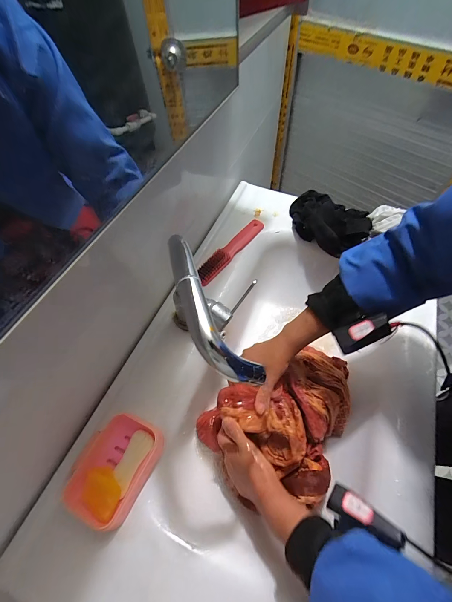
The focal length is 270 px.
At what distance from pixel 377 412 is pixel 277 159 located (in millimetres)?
921

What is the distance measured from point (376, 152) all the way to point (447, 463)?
79.7 centimetres

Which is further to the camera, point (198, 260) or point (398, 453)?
point (198, 260)

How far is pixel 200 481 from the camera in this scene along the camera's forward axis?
1.390ft

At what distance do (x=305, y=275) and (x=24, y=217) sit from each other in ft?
1.757

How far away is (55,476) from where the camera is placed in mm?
361

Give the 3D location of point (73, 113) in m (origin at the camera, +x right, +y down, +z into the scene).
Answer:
(-0.199, -0.245, 0.362)

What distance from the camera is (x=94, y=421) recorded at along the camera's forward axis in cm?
39.3

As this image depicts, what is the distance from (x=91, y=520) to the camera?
1.032 ft

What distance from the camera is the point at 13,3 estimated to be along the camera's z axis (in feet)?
0.942

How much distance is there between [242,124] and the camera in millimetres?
795

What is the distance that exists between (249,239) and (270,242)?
53mm

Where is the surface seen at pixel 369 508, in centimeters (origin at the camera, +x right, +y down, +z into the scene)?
(14.6, 21.1, 27.5)

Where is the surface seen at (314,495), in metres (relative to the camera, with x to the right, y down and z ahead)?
(0.122, 0.269, 0.372)

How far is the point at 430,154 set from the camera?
0.690 metres

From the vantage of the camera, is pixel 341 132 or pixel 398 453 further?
pixel 341 132

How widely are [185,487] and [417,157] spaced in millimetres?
909

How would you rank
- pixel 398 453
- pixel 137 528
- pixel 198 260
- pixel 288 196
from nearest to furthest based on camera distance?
pixel 137 528 < pixel 398 453 < pixel 198 260 < pixel 288 196

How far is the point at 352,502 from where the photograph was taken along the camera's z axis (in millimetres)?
283

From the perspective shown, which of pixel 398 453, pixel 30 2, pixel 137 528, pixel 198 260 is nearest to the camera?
pixel 137 528

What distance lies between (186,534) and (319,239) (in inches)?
20.72

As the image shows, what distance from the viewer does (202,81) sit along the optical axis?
740 millimetres

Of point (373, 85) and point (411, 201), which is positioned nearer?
point (373, 85)
